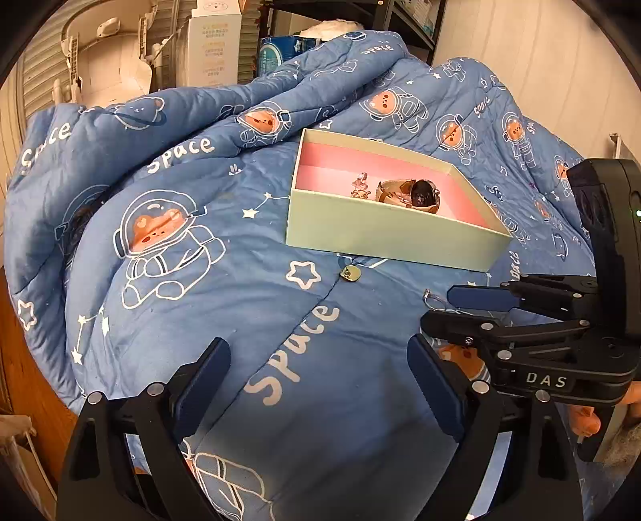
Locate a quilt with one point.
200,249
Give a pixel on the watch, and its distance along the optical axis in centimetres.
421,194, 23.4 cm
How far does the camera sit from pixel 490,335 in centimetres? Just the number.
9.9
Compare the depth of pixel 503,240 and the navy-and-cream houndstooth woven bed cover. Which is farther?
No navy-and-cream houndstooth woven bed cover visible.
